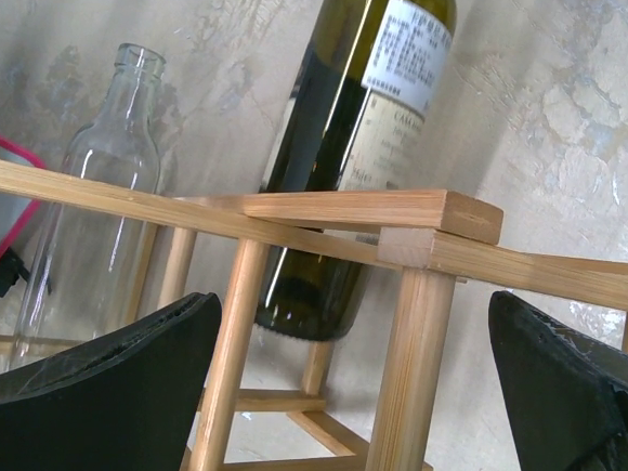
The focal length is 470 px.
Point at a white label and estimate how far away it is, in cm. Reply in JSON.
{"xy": [411, 46], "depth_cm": 23.0}
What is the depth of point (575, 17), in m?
0.341
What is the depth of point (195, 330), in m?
0.129
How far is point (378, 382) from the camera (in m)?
0.325
